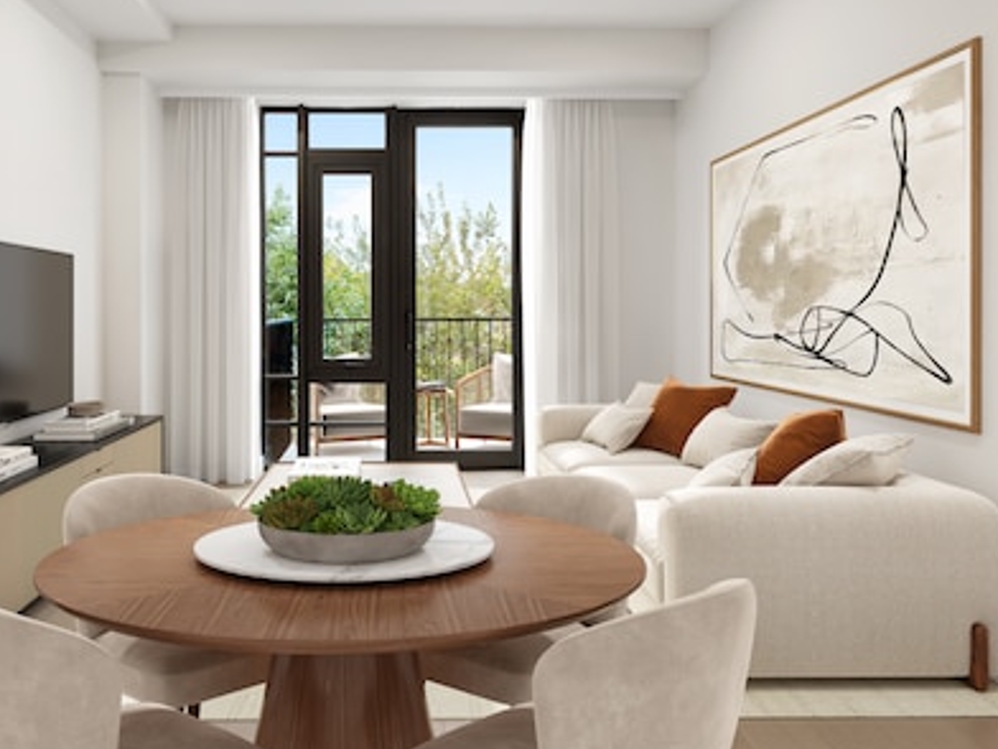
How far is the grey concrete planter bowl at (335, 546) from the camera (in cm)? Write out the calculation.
Edges: (261, 538), (430, 537)
Actual size ≈ 29.4 cm
Size in pixels = √((430 - 261)² + (538 - 537)²) = 169 px
Focal length ≈ 900 px
Distance = focal length · actual size / size in pixels = 900 · 29.4 / 169 = 156.6 cm
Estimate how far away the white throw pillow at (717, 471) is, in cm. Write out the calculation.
Edges: (689, 481), (752, 478)
Actual size ≈ 22.3 cm
Size in pixels = √((752 - 689)² + (481 - 478)²) = 63 px
Distance = focal length · actual size / size in pixels = 900 · 22.3 / 63 = 318.6 cm
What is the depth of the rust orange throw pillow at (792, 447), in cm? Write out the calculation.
Edges: (750, 479), (843, 416)
Actual size ≈ 39.8 cm
Size in pixels = √((843 - 750)² + (479 - 416)²) = 112 px
Distance = focal length · actual size / size in pixels = 900 · 39.8 / 112 = 319.8 cm
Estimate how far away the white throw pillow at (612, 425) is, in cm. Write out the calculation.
Edges: (581, 439), (651, 409)
Actual size ≈ 40.2 cm
Size in pixels = √((651 - 581)² + (439 - 409)²) = 76 px
Distance = focal length · actual size / size in pixels = 900 · 40.2 / 76 = 476.1 cm
